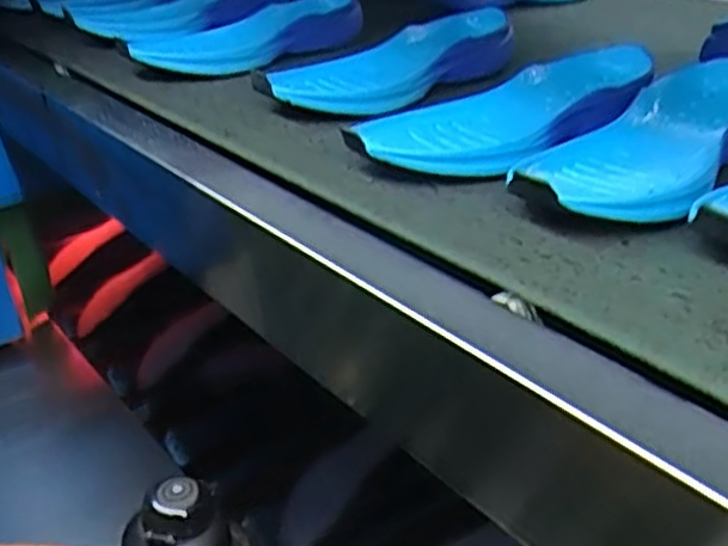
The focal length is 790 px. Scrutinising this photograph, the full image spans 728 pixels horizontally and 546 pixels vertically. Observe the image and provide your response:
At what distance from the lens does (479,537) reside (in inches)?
28.83

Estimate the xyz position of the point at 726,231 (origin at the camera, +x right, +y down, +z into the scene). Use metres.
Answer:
(0.185, -0.021, 0.411)

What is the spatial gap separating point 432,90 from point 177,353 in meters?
0.52

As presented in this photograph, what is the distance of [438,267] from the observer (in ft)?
1.47

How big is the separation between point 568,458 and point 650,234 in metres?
0.32

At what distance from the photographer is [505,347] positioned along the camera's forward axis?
37.6 cm

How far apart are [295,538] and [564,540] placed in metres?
0.28

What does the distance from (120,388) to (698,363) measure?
825 mm

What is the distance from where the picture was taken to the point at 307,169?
1.912 feet

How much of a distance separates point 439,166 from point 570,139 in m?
0.10

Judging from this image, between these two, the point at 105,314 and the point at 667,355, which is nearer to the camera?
the point at 667,355

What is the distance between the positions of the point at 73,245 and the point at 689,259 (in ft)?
3.20

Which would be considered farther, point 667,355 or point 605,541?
point 605,541

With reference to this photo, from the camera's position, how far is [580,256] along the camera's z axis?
454 millimetres

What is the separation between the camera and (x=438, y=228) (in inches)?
19.14

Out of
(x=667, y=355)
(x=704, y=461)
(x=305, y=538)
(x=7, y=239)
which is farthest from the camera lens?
(x=7, y=239)

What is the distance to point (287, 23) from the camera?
79.3 cm

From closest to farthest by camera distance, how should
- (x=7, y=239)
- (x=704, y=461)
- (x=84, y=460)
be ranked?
1. (x=704, y=461)
2. (x=84, y=460)
3. (x=7, y=239)

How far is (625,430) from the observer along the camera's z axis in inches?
12.57

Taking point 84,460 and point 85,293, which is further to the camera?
point 85,293

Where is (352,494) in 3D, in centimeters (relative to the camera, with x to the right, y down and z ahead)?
(-1.3, 23.2, 82.2)

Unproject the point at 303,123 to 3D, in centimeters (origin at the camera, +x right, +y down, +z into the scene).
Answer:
(-5.0, -12.1, 64.9)

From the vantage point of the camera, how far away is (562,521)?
0.70m
